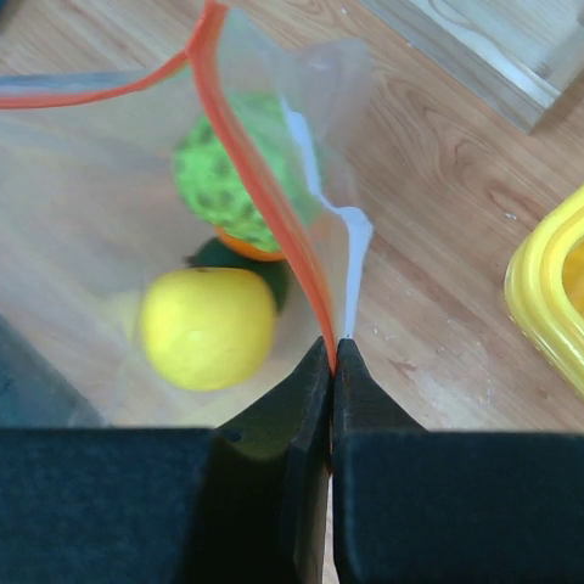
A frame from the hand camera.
Q1. Could you estimate how far the yellow fruit at 207,319 is from the camera? Round it. Reply in plain English.
A1. That's 26 cm.

Q2. Width of the yellow fruit at 207,319 please. Round it. Reply in plain English.
A2. About 8 cm.

